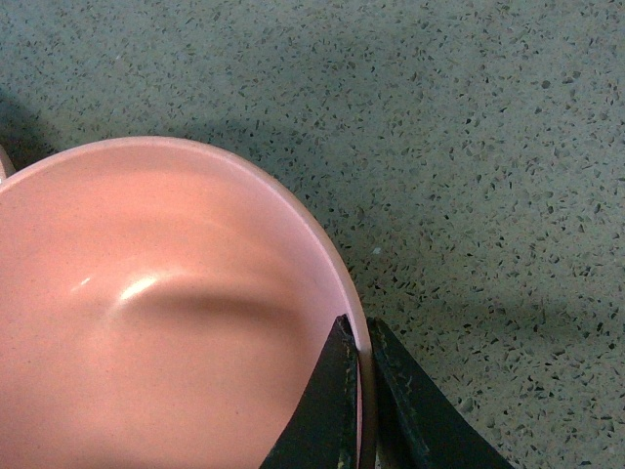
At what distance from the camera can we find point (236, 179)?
0.100m

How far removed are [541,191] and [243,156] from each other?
0.383 ft

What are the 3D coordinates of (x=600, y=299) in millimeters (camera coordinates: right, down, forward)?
(95, 20, 128)

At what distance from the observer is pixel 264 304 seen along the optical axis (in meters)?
0.131

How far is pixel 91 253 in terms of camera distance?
0.438 ft

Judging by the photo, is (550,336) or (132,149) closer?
(132,149)

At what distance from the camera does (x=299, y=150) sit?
0.163m

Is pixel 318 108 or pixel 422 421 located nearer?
pixel 422 421

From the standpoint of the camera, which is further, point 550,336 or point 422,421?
point 550,336

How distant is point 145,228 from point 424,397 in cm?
10.4

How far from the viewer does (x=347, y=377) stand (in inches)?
2.96

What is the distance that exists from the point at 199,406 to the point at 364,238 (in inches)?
3.29

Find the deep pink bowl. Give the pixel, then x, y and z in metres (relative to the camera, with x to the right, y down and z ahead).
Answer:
(147, 323), at (-0.060, 0.031, 0.140)

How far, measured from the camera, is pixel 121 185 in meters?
0.117

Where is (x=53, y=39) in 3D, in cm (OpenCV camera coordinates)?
(-13.9, -10.7, 20.6)

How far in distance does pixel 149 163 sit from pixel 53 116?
0.418ft

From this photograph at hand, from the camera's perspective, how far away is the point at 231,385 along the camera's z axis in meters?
0.131

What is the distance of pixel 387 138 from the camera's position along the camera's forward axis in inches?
6.14
